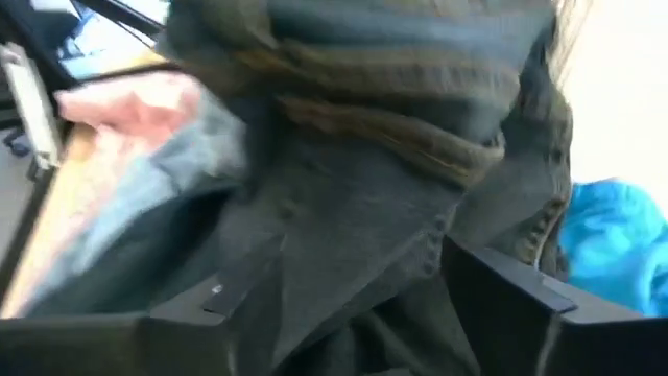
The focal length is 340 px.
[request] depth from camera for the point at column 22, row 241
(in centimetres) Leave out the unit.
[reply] 34.9
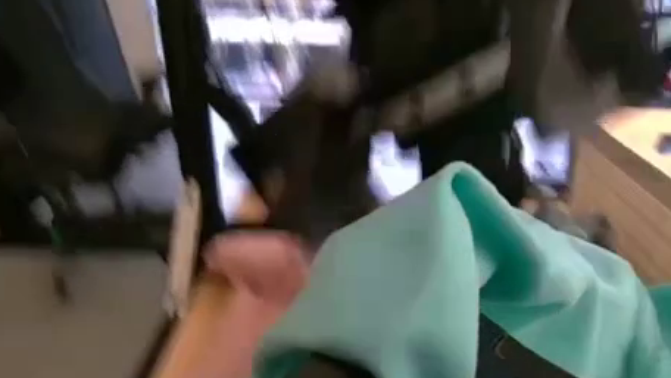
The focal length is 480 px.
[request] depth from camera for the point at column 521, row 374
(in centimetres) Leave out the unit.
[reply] 6.0
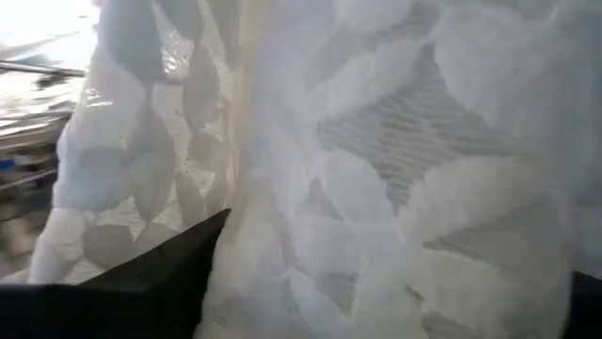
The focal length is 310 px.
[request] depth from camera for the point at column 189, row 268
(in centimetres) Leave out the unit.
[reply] 6.7
